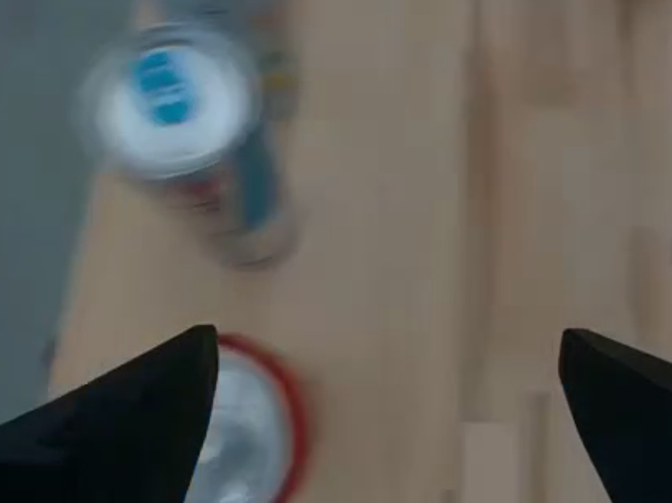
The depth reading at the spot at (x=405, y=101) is 0.306m.
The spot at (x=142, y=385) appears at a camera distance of 0.076m.
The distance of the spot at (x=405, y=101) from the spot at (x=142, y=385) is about 0.261m.
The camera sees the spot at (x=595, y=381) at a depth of 0.092m.
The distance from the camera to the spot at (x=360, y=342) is 0.273m.
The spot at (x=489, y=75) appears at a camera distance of 0.470m.
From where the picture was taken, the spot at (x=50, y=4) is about 1.500m away.
